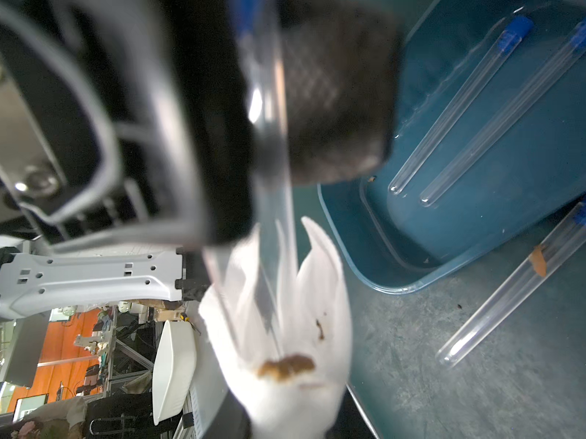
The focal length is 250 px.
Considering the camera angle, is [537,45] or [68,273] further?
[68,273]

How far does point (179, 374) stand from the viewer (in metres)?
0.583

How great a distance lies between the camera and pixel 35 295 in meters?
0.276

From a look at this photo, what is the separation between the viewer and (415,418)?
0.231 meters

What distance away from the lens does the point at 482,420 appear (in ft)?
0.643

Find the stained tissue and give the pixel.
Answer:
[289, 341]

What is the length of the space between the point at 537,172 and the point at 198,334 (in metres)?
0.709

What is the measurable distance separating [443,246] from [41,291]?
0.440m

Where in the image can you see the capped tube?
(269, 125)

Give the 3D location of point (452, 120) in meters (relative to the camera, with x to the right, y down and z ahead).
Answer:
(0.150, -0.087, 0.238)

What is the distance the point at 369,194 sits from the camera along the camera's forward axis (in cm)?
29.3

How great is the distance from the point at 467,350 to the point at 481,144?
0.162m

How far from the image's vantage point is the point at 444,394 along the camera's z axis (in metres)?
0.217

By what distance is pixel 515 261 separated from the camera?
19.3cm

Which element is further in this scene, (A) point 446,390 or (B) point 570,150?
(A) point 446,390

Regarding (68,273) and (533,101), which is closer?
(533,101)

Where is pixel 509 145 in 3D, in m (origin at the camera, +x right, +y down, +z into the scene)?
(0.173, -0.055, 0.204)

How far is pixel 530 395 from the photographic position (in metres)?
0.178

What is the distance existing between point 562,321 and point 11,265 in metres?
0.505
